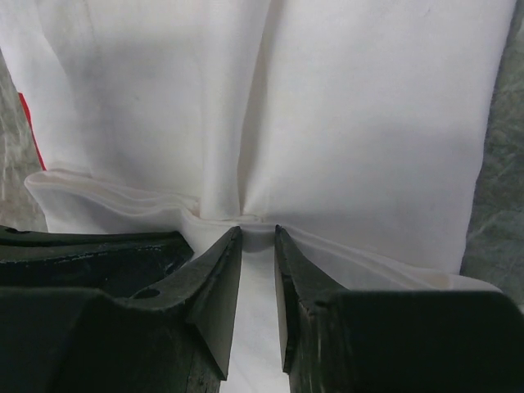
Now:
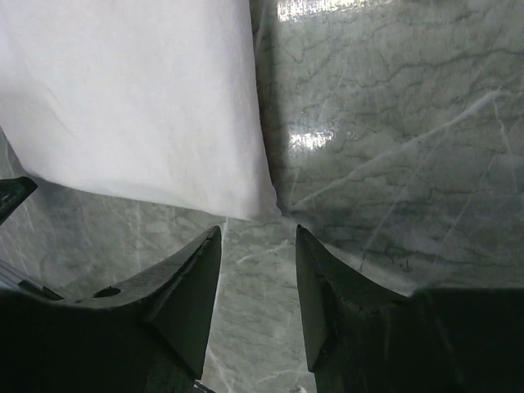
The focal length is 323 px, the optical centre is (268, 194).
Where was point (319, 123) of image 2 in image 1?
out of view
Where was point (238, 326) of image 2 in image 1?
out of view
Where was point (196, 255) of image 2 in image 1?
on the gripper
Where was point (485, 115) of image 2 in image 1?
out of view
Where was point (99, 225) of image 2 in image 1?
out of view
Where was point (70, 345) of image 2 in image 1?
on the gripper
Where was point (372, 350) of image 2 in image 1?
on the gripper
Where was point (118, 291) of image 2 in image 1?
on the gripper
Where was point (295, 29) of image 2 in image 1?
out of view
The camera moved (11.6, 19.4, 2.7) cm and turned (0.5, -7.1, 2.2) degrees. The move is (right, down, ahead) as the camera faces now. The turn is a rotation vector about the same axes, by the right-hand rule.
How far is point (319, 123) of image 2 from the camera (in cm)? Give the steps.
Same point in image 1: out of view, so can't triangulate
Depth by eye: about 12.9 cm
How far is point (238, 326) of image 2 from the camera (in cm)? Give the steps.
Same point in image 1: out of view, so can't triangulate
Depth by eye: about 22.7 cm
